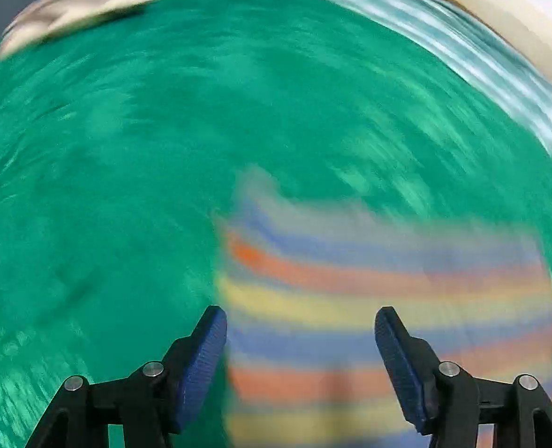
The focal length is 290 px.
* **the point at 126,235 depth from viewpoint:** 193 mm
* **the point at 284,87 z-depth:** 348 mm
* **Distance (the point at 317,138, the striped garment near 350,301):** 177 mm
